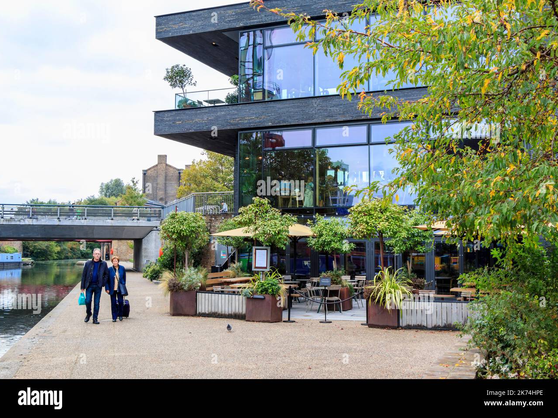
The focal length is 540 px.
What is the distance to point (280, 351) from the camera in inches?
373

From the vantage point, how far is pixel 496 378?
6360 millimetres

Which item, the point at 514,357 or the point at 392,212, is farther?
the point at 392,212

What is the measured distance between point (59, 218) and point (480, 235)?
33.1m

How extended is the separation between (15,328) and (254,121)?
40.5ft

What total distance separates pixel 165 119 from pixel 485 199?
1992 cm

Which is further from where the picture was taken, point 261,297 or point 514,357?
point 261,297

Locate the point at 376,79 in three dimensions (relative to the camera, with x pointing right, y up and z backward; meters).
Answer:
(3.69, 4.91, -20.47)

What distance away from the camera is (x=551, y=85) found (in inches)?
288

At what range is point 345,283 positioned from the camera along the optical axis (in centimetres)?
1643

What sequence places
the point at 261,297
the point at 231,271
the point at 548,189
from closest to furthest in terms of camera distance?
the point at 548,189, the point at 261,297, the point at 231,271

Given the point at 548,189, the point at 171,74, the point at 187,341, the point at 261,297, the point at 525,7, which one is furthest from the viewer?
the point at 171,74

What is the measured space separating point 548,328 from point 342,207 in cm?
1424

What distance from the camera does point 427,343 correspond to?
10320 mm

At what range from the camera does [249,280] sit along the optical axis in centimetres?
1803

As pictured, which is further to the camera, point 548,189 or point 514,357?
point 514,357

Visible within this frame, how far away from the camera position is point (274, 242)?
1528 cm

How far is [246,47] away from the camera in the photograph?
22676 millimetres

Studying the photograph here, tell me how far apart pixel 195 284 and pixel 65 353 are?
18.1ft

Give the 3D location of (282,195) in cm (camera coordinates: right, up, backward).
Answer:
(12, 55, -2166)

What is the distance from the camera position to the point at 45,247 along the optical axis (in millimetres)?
78972

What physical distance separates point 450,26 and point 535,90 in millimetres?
1336

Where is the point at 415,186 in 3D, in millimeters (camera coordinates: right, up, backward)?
(1769, 285, -6991)
